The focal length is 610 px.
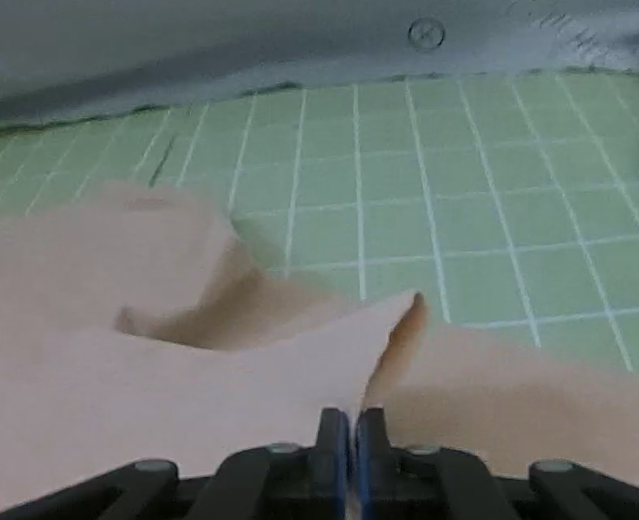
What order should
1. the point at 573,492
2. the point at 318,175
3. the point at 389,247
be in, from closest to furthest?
the point at 573,492
the point at 389,247
the point at 318,175

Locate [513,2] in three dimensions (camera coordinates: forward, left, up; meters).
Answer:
(0.379, -0.133, 0.180)

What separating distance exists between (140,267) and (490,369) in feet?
0.604

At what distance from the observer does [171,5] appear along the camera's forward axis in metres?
0.384

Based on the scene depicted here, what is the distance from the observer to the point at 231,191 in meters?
0.360

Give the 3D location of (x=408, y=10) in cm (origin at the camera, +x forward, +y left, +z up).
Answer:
(38.8, -5.9, 17.2)

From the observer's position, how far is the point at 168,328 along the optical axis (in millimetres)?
269

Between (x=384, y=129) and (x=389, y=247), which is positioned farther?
(x=384, y=129)

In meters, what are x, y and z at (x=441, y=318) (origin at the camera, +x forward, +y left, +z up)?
(0.267, -0.054, -0.026)

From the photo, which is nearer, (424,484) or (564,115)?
(424,484)

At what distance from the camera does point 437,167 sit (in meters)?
0.348

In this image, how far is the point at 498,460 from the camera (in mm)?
211

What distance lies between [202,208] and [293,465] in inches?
10.41

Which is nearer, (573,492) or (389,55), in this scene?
(573,492)

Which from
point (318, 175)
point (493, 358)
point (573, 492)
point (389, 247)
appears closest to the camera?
point (573, 492)

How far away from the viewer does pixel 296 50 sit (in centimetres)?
41.5

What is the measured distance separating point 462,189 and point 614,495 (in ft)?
0.890

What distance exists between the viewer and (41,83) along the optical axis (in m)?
0.430

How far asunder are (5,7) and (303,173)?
0.260 meters

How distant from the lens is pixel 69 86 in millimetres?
434

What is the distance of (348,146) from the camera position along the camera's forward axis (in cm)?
37.7

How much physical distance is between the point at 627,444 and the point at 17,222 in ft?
1.236

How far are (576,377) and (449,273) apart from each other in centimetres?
8.1
